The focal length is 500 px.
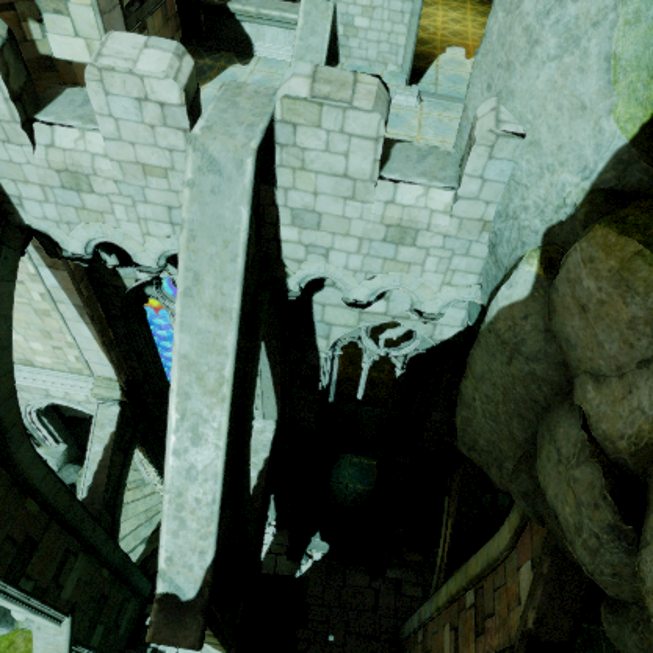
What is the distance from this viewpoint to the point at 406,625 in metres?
17.0

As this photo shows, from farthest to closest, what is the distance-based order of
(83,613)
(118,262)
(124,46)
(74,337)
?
(83,613)
(74,337)
(118,262)
(124,46)

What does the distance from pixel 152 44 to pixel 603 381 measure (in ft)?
21.6

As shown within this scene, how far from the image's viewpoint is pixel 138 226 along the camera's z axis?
26.2 ft

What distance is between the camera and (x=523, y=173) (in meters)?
6.02

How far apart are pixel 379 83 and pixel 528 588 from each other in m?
7.91

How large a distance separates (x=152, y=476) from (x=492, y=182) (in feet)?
53.5

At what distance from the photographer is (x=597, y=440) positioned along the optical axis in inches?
209

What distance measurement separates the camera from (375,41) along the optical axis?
1128cm

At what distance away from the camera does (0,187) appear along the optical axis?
788 cm

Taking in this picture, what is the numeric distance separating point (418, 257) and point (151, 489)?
16268 mm

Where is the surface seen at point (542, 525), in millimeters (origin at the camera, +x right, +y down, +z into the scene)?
(3447, 3157, 7759)

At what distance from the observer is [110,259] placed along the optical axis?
987 cm

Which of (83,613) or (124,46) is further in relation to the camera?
(83,613)

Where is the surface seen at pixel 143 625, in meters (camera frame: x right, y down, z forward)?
(-6.33, 10.43, 17.89)

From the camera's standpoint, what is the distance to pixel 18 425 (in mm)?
9420

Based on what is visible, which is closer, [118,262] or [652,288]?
[652,288]

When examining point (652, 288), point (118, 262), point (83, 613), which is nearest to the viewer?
point (652, 288)

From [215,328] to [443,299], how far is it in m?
3.66

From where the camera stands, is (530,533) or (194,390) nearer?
(194,390)

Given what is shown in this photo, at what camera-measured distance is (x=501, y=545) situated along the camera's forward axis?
364 inches

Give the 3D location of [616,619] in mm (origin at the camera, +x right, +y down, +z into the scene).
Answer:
(3315, 3341, 5524)

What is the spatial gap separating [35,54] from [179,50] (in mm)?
3430
